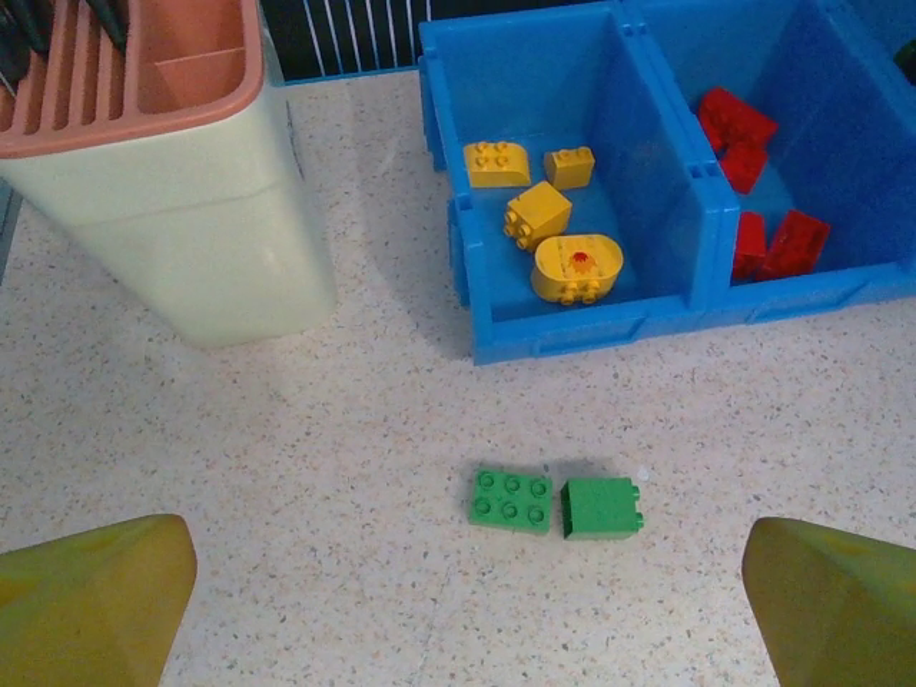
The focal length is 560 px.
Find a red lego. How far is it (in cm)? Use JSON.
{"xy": [799, 239], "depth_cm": 41.6}
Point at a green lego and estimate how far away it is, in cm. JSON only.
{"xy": [510, 501], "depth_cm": 34.1}
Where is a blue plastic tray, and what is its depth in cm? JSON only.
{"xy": [611, 78], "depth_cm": 42.0}
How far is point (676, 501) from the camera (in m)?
0.358
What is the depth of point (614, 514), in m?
0.325
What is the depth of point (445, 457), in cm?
37.3
